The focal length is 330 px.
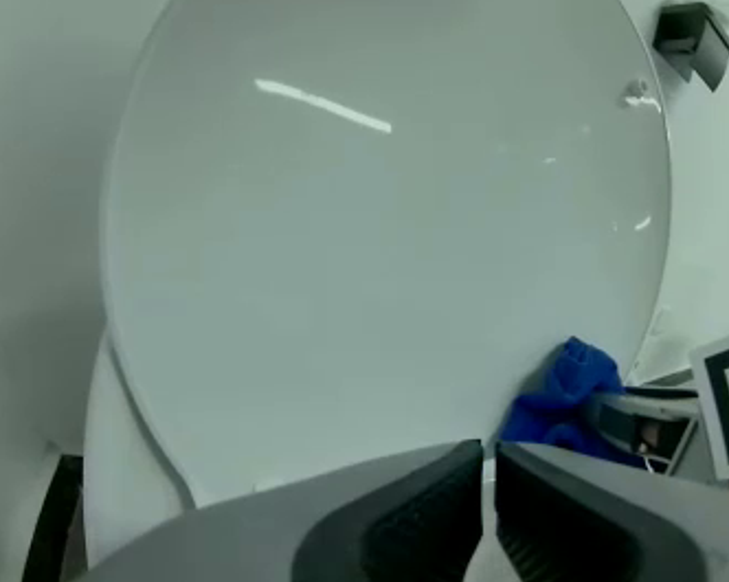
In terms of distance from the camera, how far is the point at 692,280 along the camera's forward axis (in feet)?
2.358

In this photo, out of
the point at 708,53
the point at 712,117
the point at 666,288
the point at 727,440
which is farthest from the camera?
the point at 666,288

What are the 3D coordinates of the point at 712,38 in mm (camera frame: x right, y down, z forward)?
(614, -510, 299)

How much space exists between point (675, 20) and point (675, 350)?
1105 mm

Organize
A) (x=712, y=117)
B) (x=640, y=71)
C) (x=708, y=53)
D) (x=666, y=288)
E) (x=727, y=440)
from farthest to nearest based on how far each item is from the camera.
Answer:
(x=666, y=288) → (x=712, y=117) → (x=708, y=53) → (x=640, y=71) → (x=727, y=440)

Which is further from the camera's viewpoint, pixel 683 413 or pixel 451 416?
pixel 451 416

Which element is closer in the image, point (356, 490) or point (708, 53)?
point (356, 490)

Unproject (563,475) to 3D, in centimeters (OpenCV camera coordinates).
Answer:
(4.9, 5.1, 7.0)

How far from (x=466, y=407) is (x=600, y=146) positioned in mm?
225

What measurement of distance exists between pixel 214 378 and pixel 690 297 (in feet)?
4.223

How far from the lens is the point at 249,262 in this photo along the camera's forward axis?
0.177 meters

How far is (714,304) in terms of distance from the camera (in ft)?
2.715

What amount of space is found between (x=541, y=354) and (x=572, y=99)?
19.7 centimetres

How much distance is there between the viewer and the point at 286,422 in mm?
186

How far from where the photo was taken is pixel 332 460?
0.192 meters

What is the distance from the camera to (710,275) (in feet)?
2.428

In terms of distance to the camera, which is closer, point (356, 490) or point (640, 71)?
point (356, 490)

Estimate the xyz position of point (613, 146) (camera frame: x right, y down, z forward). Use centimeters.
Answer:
(18.5, -11.7, 19.3)

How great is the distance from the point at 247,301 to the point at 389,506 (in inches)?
5.28

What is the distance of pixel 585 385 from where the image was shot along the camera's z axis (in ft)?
0.647

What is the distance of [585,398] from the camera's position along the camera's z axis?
0.641ft

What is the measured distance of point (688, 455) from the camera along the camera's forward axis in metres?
0.099

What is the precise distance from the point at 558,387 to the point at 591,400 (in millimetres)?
26
